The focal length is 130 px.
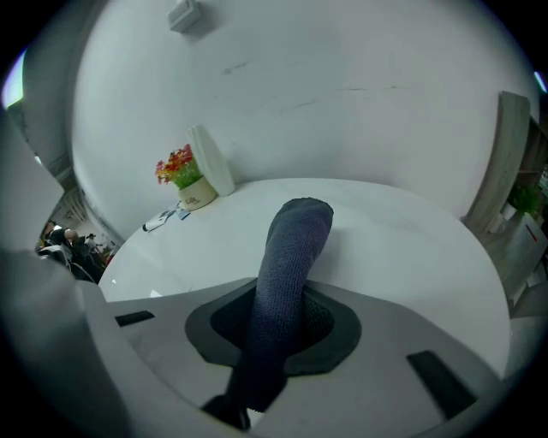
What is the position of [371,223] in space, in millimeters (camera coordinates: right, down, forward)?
(128, 8, 152)

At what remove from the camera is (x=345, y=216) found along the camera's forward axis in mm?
178

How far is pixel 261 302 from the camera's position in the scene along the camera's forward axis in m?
0.076

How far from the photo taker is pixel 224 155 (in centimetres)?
36.4

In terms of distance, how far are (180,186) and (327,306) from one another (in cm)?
45.8

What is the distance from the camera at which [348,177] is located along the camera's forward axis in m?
0.337

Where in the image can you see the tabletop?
(402, 248)

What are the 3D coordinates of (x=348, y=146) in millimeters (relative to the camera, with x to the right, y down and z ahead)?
(185, -184, 286)

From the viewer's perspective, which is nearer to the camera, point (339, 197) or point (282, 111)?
point (339, 197)

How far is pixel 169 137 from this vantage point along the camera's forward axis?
337mm

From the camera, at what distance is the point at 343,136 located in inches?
10.72

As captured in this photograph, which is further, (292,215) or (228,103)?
(228,103)

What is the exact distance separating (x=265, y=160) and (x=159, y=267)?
0.381 metres

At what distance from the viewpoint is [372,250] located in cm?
12.6

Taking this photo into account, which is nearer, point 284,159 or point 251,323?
point 251,323

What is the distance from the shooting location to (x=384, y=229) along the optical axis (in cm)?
13.8

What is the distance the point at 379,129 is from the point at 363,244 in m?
0.313

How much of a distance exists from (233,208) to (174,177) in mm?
205

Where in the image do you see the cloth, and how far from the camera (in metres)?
[287, 274], 0.078 metres
